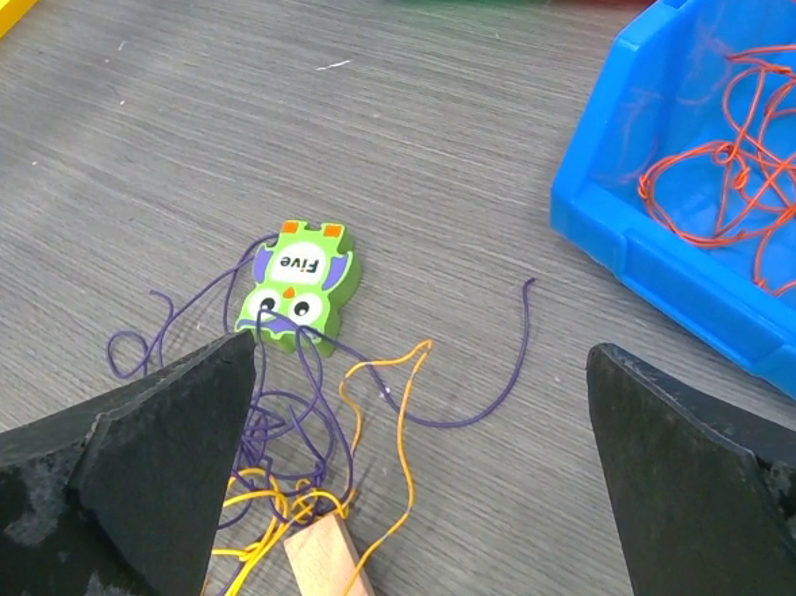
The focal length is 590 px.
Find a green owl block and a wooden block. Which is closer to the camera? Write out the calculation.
Green owl block: pixel (308, 270), depth ≈ 30.2 cm
Wooden block: pixel (319, 548), depth ≈ 24.0 cm
Depths: 24.0 < 30.2
Closer: wooden block
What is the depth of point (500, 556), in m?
0.24
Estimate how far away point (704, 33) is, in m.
0.25
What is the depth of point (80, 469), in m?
0.08
